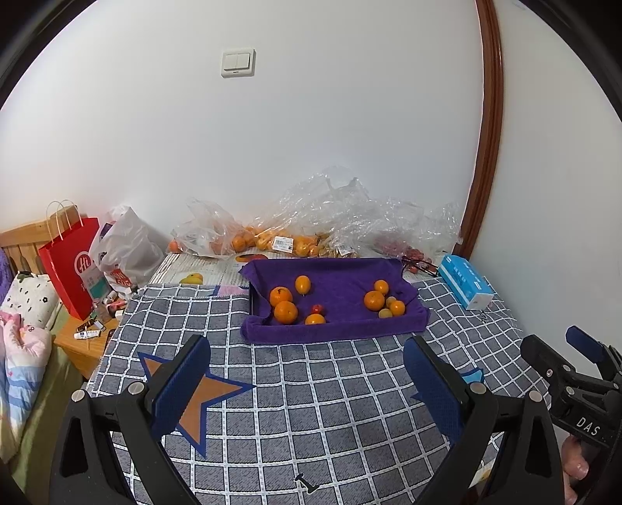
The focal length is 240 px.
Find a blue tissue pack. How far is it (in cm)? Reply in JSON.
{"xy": [467, 284], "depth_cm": 47.3}
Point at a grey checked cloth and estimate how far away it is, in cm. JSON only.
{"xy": [331, 413], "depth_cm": 27.8}
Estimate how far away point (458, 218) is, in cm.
72.8
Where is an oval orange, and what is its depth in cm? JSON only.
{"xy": [286, 312], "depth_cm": 39.9}
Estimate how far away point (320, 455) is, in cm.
22.6
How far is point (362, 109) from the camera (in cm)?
53.2
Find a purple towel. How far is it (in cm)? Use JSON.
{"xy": [340, 282], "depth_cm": 53.3}
